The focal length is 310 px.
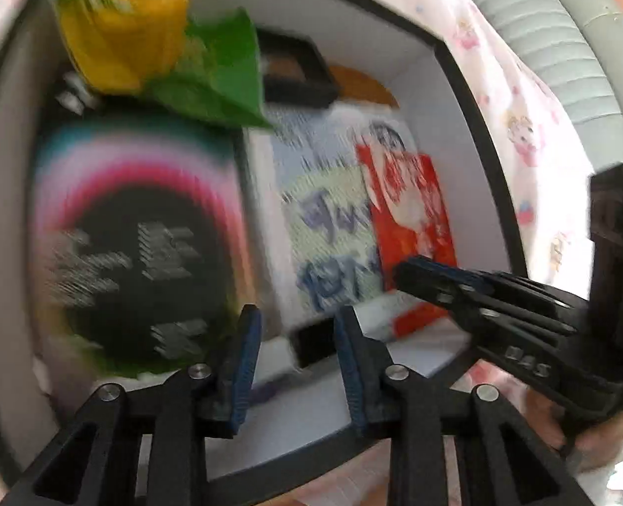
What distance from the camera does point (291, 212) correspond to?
0.510 feet

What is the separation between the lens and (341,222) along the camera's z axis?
0.172m

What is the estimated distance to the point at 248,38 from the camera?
0.135 meters

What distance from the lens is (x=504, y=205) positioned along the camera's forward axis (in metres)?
0.188

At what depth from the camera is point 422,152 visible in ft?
0.756

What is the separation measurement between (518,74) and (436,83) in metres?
0.315

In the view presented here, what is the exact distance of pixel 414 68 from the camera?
215mm

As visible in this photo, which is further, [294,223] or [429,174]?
[429,174]

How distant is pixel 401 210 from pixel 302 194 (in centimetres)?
7.6

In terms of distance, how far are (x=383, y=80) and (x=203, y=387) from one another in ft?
0.868

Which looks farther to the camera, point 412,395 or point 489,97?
point 489,97

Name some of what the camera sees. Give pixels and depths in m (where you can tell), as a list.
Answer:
- grey ribbed cushion (554, 37)
- black case (291, 72)
- black rainbow-arc booklet (132, 230)
- red magazine (411, 206): 0.206 m
- pink cloth (495, 61)
- blue-lettered book (326, 210): 0.168 m

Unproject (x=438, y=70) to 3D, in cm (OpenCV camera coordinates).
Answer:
(10.6, -14.7, 20.1)

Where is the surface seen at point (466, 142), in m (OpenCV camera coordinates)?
(0.120, -0.082, 0.201)

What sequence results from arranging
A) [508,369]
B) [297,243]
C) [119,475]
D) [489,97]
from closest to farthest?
[119,475]
[508,369]
[297,243]
[489,97]

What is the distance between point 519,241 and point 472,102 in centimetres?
10.9

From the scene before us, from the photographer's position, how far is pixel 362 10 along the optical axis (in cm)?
15.4

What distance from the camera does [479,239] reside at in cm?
20.8
